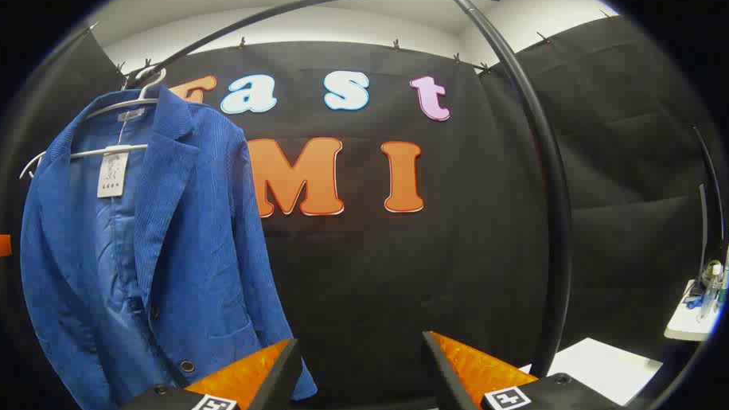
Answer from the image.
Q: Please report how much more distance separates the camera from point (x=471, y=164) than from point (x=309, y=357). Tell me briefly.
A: 22.3 cm more distance.
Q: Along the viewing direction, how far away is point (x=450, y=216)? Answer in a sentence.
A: I'd say 109.7 cm.
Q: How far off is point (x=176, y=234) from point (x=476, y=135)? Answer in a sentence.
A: They're about 128.0 cm apart.
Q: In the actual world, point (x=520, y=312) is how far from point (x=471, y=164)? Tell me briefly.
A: ~89.7 cm
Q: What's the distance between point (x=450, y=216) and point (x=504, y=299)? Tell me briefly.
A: Around 55.9 cm, point to point.
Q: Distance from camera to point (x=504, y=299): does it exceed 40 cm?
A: yes
